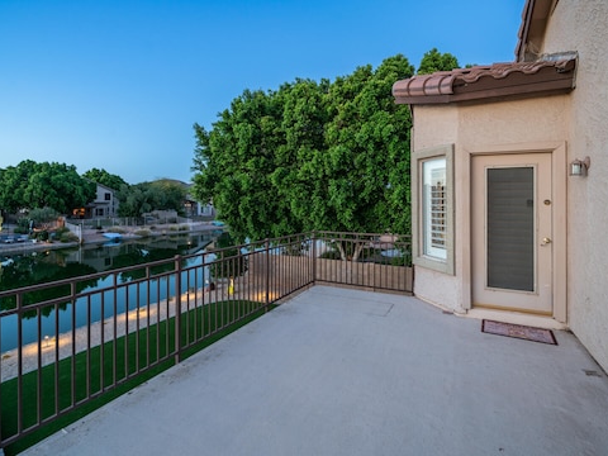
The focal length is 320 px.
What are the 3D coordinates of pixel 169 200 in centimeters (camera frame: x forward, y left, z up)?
(4867, 1952, 404)

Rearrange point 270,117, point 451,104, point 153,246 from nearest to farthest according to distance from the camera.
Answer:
point 451,104 < point 270,117 < point 153,246

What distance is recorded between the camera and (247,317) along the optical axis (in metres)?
4.40

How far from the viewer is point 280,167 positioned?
984cm

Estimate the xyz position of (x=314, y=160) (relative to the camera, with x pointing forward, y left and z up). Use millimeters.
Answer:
(9134, -353, 1926)

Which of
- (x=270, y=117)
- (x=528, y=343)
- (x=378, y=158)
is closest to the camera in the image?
(x=528, y=343)

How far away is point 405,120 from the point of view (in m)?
8.16

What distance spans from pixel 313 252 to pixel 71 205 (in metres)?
43.7

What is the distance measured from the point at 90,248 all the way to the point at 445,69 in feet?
109

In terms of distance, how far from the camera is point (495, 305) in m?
4.07

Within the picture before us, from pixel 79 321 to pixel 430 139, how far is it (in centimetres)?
1572

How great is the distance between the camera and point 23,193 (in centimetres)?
3691

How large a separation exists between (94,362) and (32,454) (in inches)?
157

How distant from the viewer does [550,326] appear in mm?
3672

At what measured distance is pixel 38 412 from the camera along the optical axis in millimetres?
2179

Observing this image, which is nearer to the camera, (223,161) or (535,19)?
(535,19)

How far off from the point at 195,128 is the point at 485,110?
10.9 m

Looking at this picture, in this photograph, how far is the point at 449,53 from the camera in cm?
892

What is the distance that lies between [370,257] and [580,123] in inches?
311

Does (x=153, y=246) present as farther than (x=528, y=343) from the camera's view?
Yes

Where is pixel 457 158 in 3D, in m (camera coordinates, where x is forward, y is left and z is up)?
(4.16, -2.06, 0.92)

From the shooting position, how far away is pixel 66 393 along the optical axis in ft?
14.1

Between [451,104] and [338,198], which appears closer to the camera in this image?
[451,104]
